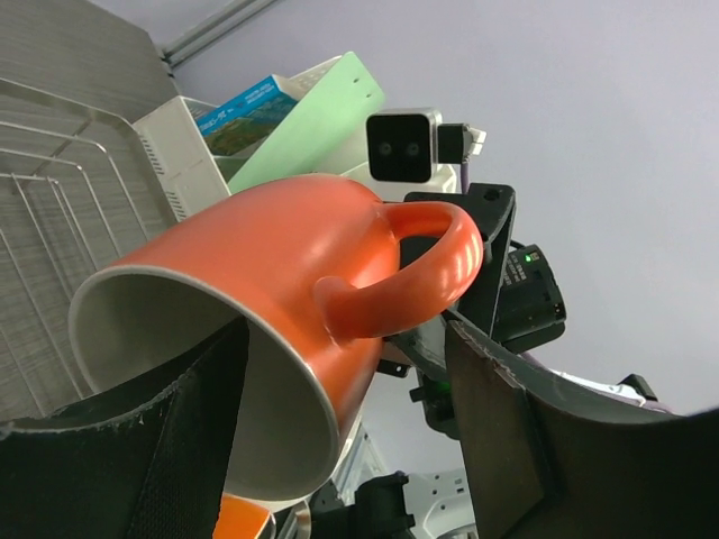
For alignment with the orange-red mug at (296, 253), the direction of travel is left.
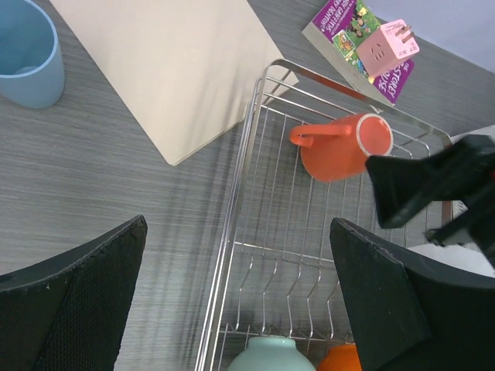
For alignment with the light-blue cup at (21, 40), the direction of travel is left.
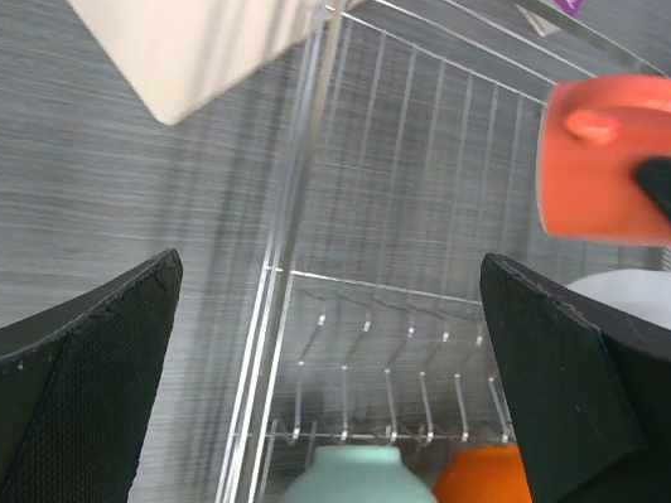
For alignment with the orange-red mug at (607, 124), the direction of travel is right.
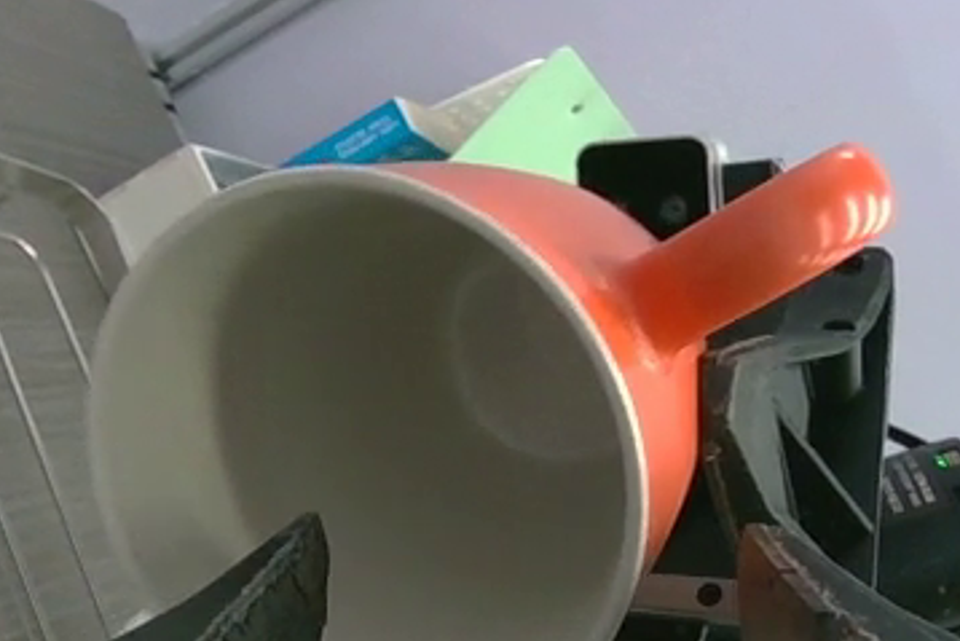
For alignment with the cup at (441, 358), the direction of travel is left.
